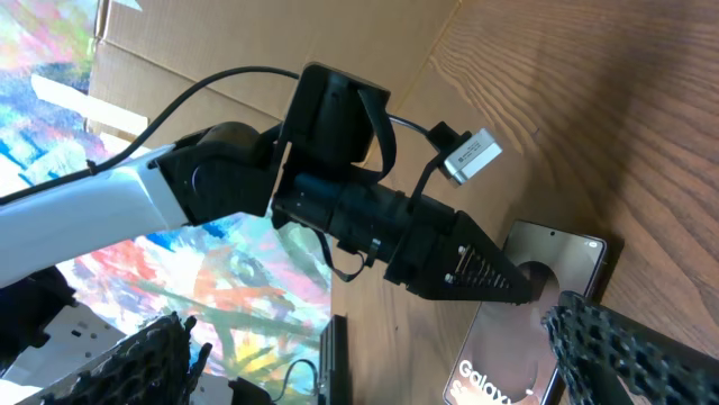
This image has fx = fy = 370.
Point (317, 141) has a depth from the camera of 0.251m.
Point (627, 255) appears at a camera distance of 0.227m.
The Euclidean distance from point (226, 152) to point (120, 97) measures 0.700m.
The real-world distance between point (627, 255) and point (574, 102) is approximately 0.152m.
